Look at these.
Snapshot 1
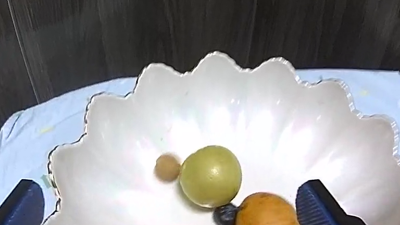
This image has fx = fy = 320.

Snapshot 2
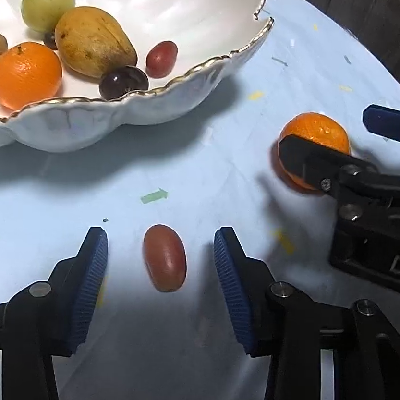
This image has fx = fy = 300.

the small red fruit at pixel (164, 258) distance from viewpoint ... 0.120 m
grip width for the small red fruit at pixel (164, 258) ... 0.019 m
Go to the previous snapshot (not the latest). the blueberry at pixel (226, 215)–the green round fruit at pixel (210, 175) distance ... 0.037 m
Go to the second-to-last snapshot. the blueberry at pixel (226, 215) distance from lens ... 0.229 m
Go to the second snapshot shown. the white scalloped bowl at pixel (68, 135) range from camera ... 0.113 m
